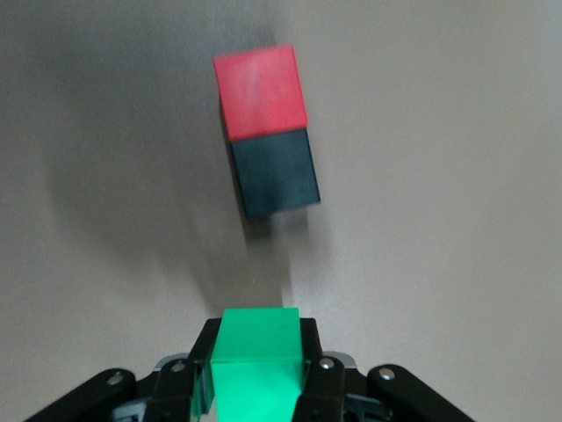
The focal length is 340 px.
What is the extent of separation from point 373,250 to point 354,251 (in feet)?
0.037

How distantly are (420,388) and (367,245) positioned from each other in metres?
0.097

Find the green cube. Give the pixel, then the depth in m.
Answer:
(257, 364), 0.120 m

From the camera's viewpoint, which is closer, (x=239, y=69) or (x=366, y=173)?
(x=239, y=69)

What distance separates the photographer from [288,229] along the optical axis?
0.185 meters

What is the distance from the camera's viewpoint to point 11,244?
0.554 feet

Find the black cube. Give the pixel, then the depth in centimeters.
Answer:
[273,171], 14.5 centimeters

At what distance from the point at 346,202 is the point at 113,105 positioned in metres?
0.131

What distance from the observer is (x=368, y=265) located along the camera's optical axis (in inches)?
7.61

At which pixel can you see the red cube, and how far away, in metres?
(259,92), 0.140 metres

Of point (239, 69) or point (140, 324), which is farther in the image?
point (140, 324)

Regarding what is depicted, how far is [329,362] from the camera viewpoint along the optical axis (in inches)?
4.56

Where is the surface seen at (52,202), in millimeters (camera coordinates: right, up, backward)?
(-116, 5, -169)

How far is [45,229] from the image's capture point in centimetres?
17.0

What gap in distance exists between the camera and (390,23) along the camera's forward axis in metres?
0.183

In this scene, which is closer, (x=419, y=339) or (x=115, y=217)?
(x=115, y=217)

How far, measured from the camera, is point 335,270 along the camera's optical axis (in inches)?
7.51

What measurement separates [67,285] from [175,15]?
0.485 feet

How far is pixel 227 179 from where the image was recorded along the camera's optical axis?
179 millimetres

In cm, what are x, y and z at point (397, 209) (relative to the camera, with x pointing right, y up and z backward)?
(6.5, 0.2, -19.2)
